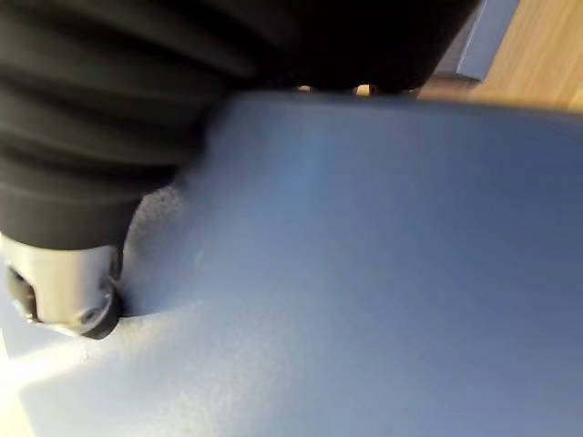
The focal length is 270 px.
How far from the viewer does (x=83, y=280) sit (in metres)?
0.086

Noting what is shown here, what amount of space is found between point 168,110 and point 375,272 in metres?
0.086

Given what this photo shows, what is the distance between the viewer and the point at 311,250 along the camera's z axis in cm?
9.7

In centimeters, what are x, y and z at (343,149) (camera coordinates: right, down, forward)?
(2.0, -2.6, 8.9)

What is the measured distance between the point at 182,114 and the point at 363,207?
0.068 meters

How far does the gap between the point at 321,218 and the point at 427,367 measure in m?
0.061

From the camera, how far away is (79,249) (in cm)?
9.2

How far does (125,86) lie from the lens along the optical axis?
8.9cm

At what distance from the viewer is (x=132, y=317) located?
5.82 inches

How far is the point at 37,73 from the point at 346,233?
106 millimetres

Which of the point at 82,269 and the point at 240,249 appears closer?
the point at 82,269

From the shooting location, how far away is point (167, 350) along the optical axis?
0.127 m

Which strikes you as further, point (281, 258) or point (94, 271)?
point (281, 258)

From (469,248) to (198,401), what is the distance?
0.412 feet

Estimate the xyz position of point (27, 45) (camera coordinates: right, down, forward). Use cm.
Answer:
(-7.3, -5.2, 7.5)

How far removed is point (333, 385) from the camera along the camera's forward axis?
9.2 centimetres

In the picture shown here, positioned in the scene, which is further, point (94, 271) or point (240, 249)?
point (240, 249)

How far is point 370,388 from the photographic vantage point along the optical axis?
0.090m

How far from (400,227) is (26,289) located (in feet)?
0.403

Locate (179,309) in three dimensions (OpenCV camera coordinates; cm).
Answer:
(-4.7, 3.7, 12.5)

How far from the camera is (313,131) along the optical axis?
0.297 ft
